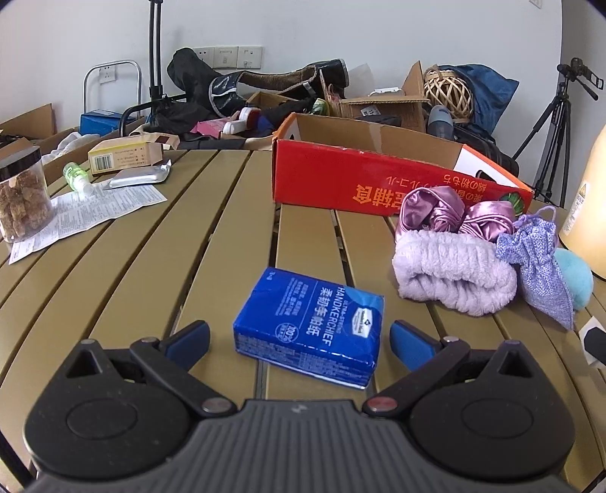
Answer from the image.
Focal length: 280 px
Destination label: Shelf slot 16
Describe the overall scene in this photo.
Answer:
A slatted tan table holds a small blue packet in front of a black two-fingered gripper, with a red open box, a rolled lilac towel, purple scrunchies and a jar around it. Behind the table are cardboard boxes, a pile of assorted belongings and tripods against a pale wall.
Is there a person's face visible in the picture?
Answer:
No, there isn't.
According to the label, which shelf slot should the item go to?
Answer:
The item should go to shelf slot 16.
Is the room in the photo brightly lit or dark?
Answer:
Brightly lit
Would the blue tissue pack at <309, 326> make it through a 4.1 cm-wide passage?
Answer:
no
